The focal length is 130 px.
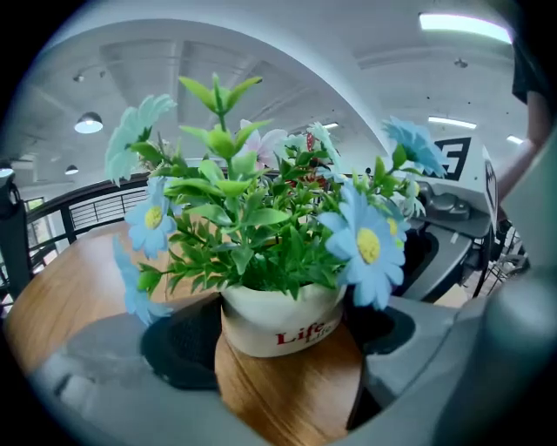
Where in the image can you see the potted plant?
(279, 287)

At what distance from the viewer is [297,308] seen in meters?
0.070
